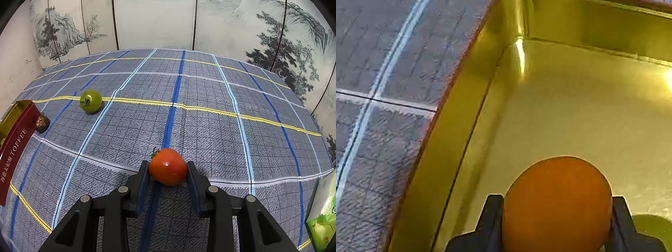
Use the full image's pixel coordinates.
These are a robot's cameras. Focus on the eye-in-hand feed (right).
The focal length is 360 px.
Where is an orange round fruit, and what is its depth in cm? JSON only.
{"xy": [557, 214], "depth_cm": 10.2}
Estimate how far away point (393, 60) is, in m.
0.22
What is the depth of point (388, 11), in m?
0.24
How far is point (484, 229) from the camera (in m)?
0.10
